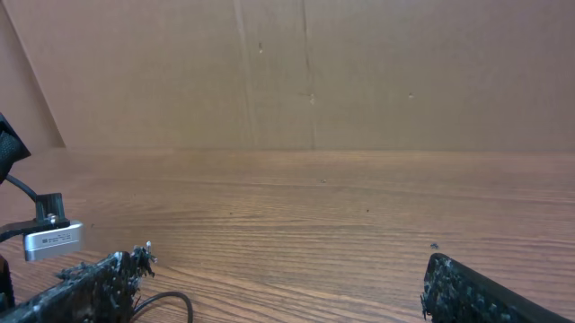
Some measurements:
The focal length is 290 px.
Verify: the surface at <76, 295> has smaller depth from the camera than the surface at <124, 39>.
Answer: yes
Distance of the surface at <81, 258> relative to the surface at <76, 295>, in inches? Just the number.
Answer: 17.0
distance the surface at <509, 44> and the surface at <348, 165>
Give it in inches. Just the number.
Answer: 12.9
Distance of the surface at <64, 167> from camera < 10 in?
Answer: no
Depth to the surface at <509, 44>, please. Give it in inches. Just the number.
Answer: 18.4
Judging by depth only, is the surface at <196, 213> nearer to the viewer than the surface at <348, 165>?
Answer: yes
